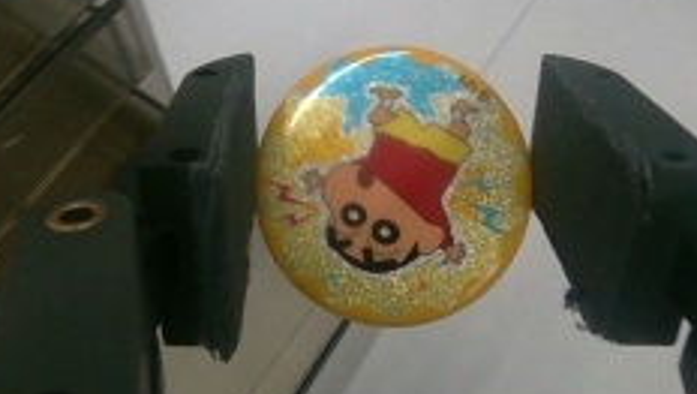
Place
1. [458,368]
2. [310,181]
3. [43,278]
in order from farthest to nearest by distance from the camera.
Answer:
[458,368] → [310,181] → [43,278]

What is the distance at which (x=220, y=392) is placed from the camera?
16.9cm

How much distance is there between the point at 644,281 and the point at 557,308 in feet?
0.375

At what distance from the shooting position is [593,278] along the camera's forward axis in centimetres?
8.2

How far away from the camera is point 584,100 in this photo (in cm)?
8.6

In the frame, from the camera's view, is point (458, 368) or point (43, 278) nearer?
point (43, 278)

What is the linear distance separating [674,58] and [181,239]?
0.662ft

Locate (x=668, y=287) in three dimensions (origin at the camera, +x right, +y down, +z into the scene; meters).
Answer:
(0.037, 0.010, 0.076)

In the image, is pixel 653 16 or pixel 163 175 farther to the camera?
pixel 653 16

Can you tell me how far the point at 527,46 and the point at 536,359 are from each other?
10.2 centimetres

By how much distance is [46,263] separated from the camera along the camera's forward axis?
64mm

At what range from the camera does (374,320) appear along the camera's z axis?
9.1 cm

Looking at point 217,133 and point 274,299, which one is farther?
point 274,299

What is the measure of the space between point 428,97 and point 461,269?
24mm

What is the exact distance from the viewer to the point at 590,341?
182 millimetres

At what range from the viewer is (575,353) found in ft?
0.592

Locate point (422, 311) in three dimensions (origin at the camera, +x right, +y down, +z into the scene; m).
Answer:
(0.010, 0.016, 0.091)

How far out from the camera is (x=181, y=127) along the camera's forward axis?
81 millimetres

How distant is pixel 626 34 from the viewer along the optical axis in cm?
22.1

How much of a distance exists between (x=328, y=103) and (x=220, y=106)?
0.015 meters

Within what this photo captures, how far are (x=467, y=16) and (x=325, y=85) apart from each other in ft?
0.462

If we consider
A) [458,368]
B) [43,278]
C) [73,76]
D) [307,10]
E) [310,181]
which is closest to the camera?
[43,278]

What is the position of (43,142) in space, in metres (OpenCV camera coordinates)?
(-0.065, -0.012, 0.138)
